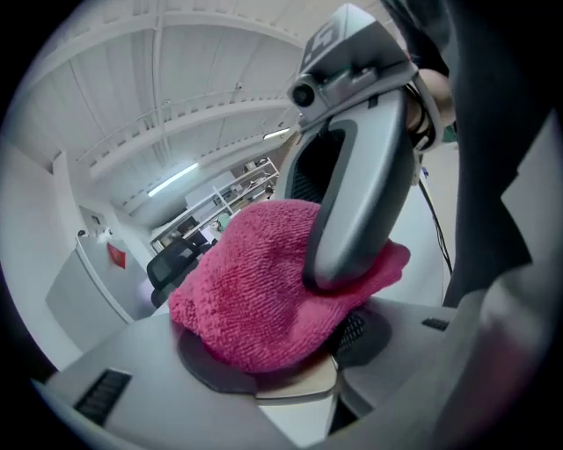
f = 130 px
[request] Please tell me the depth of the spot at 162,212 as seen from the camera. I need it in centimeters. Spell it out.
[reply] two hundred eighty-five centimetres
[request] What's the depth of the spot at 172,265 in this frame in centimeters? Spell it out.
[reply] sixty-four centimetres
[request] does the spot at 178,180 sit closer to the lens than the spot at 164,259 does
Reply YES or NO.
[reply] NO
